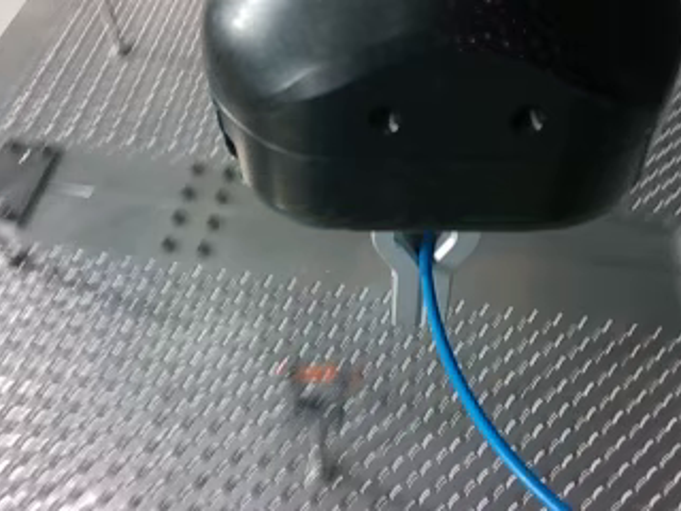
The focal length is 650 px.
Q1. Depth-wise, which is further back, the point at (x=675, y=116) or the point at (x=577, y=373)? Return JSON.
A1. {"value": "point at (x=675, y=116)"}

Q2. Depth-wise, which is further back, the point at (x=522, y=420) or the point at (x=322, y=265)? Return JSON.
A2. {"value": "point at (x=322, y=265)"}

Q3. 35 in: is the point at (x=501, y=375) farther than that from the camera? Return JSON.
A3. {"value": false}

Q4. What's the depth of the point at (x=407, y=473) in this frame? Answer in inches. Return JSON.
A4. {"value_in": 17.7}

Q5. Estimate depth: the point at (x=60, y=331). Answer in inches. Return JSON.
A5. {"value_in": 20.2}

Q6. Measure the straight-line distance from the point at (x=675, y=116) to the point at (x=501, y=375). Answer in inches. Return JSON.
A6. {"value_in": 14.6}

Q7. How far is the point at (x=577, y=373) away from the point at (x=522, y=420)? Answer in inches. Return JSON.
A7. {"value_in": 2.4}

